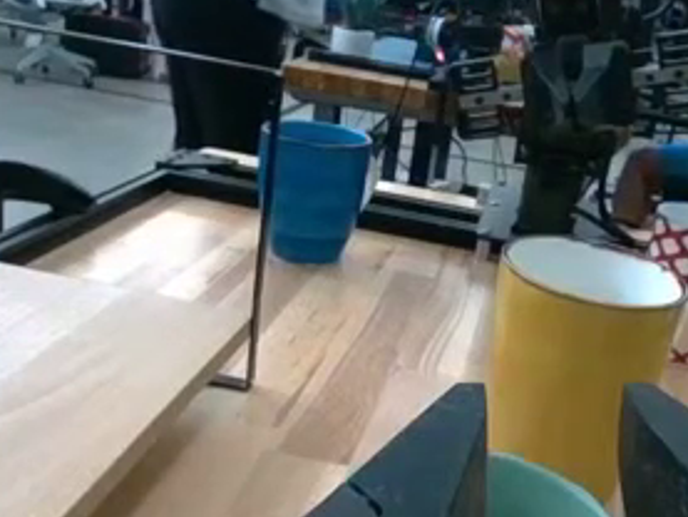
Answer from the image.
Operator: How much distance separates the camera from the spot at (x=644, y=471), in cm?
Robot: Approximately 9cm.
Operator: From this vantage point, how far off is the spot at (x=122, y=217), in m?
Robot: Somewhere near 0.74m.
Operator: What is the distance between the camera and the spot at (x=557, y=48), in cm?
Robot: I'd say 55cm.
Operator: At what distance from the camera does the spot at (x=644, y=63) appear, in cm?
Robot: The camera is 54cm from the spot at (x=644, y=63).
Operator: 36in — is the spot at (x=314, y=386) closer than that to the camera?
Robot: Yes.
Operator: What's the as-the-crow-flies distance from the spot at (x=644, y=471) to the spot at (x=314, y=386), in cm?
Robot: roughly 41cm
